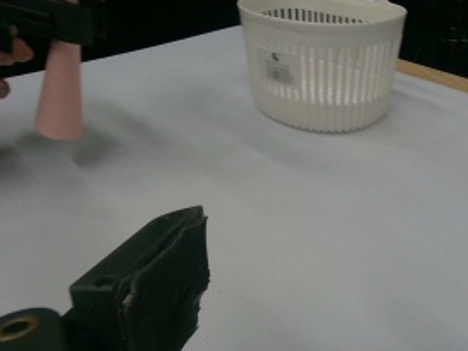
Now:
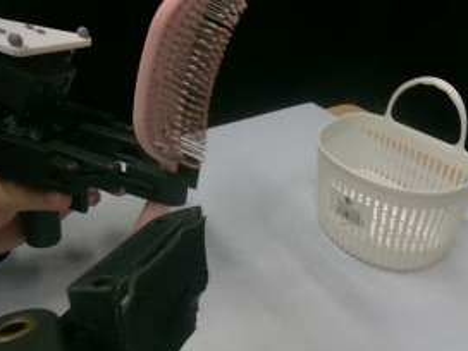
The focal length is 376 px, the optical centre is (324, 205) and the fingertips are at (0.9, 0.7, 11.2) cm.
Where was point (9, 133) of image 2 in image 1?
out of view
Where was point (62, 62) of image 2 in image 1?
out of view
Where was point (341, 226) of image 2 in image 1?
[274, 92]
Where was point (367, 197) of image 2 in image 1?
[292, 44]
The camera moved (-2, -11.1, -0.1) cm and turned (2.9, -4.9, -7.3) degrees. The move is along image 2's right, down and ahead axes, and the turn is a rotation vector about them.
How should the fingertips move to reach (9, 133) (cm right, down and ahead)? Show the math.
Same point in image 1: out of view, so can't triangulate
Depth by eye ≈ 22.3 cm
Right of the camera ≈ -18.9 cm
Down from the camera ≈ -4.4 cm
Offset = (right, down, depth) − fingertips = (-18.9, -4.4, 22.3) − (0.9, 0.7, 11.2) = (-19.8, -5.1, 11.1) cm
Between the fingers? no
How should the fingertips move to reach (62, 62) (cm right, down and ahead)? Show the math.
Same point in image 1: out of view, so can't triangulate
Depth by eye ≈ 25.1 cm
Right of the camera ≈ -17.7 cm
Down from the camera ≈ -9.7 cm
Offset = (right, down, depth) − fingertips = (-17.7, -9.7, 25.1) − (0.9, 0.7, 11.2) = (-18.6, -10.4, 13.9) cm
Between the fingers? no
